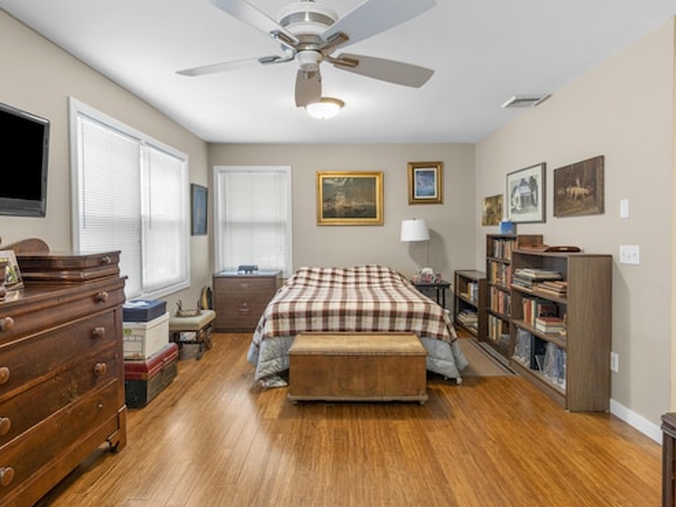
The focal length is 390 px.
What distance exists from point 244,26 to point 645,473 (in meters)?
3.29

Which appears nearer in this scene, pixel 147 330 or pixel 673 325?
pixel 673 325

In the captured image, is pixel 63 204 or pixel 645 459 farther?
pixel 63 204

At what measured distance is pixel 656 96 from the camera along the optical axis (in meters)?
2.27

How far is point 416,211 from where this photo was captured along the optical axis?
212 inches

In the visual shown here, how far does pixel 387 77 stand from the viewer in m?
2.09

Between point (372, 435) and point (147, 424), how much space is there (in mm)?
1485

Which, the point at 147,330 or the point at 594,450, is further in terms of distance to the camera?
the point at 147,330

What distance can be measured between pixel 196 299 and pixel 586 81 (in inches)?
181

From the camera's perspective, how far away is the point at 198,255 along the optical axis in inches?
197

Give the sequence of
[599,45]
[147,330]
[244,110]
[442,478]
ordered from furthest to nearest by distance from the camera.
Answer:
[244,110] > [147,330] > [599,45] > [442,478]

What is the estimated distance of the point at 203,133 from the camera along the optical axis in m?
4.77

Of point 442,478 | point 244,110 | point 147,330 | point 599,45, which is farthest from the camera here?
point 244,110

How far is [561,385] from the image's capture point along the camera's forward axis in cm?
291

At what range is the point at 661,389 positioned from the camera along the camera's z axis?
2308 millimetres

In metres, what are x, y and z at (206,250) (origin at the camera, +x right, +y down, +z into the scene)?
(-1.77, -0.05, 5.30)

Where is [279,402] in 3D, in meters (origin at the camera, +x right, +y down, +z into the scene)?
(-0.44, 1.11, 2.97)

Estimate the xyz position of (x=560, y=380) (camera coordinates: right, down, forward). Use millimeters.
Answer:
(1682, 955, 2959)

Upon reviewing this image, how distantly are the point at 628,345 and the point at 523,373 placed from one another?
101cm

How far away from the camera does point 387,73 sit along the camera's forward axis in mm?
2041

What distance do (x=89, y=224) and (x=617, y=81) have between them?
3897mm

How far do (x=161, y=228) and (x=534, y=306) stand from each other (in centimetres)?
366

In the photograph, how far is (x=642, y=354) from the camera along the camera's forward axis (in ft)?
8.02
